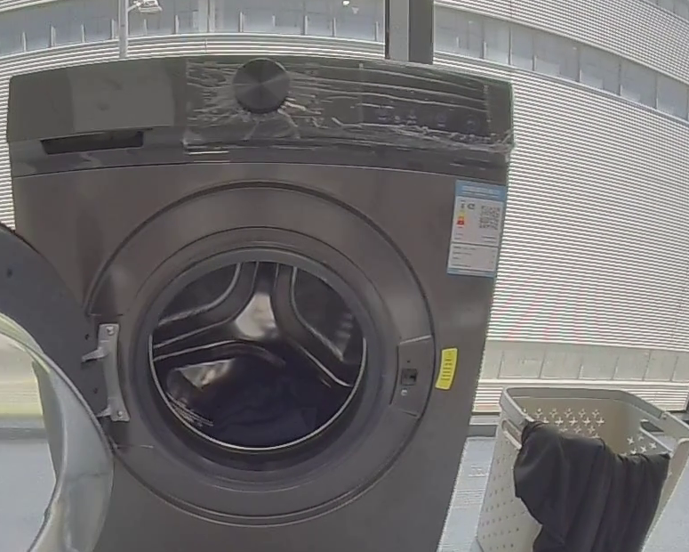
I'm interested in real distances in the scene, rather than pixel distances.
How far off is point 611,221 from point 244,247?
4.795 ft

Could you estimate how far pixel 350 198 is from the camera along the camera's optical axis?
1.750 ft

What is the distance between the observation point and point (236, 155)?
1.651ft

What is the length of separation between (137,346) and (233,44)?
984 millimetres

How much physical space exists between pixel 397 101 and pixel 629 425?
87.9 cm

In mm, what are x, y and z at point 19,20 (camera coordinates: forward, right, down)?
(1073, -844, -783)

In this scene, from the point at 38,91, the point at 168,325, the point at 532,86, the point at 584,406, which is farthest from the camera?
the point at 532,86

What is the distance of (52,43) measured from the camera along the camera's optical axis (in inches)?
43.52

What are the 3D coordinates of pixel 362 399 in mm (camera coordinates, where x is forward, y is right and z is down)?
(589, 26, 157)

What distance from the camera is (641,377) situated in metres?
1.72

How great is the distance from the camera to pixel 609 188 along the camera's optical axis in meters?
1.53

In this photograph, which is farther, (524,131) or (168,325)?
(524,131)

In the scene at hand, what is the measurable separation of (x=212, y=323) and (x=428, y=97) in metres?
0.38

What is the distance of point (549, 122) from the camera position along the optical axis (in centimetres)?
144.4

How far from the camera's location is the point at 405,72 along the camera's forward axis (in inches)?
20.84

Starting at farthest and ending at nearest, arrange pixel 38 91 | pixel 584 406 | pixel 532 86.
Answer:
pixel 532 86
pixel 584 406
pixel 38 91

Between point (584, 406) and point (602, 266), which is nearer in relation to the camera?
point (584, 406)

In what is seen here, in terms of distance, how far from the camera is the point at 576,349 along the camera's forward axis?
161.7cm

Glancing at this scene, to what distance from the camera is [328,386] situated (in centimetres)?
63.7

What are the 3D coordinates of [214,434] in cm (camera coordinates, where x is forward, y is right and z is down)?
(61.0, -18.3, 22.2)

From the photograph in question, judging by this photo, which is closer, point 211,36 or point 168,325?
point 168,325

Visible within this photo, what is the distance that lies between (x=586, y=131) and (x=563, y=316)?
1.998 feet

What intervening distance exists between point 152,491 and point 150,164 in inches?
16.68
